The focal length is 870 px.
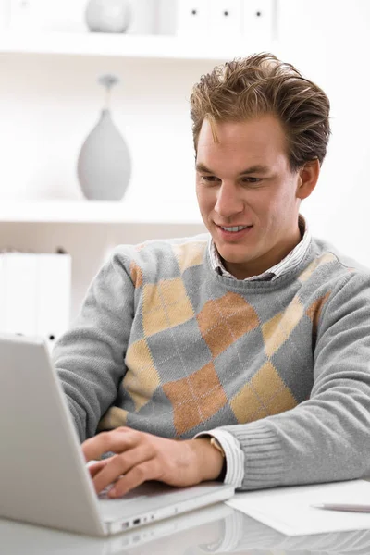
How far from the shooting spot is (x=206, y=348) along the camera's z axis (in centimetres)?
146

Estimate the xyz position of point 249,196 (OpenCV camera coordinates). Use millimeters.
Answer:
(105, -132, 1426)

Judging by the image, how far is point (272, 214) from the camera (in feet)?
4.77

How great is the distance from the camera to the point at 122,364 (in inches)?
59.8

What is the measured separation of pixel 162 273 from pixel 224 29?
1.25 meters

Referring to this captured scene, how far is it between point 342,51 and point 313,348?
5.29 feet

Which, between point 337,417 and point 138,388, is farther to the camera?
point 138,388

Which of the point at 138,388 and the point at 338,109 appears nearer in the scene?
the point at 138,388

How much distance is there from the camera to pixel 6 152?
2.73 meters

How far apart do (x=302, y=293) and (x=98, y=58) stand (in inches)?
61.1

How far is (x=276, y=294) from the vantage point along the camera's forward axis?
4.80 feet

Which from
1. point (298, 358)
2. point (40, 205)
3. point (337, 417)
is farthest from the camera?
point (40, 205)

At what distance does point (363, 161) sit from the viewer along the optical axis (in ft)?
9.17

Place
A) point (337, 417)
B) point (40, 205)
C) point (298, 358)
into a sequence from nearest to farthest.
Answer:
1. point (337, 417)
2. point (298, 358)
3. point (40, 205)

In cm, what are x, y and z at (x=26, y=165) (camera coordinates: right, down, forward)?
(-50, -35, 273)

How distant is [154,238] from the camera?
2.78 meters

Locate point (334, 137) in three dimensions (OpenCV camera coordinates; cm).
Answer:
(48, -45, 278)

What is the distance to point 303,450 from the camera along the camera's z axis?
113 cm

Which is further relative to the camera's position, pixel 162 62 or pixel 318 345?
pixel 162 62

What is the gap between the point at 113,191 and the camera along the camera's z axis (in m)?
2.63

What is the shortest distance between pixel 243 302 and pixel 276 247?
121mm

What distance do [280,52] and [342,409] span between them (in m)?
1.68

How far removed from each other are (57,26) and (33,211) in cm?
60
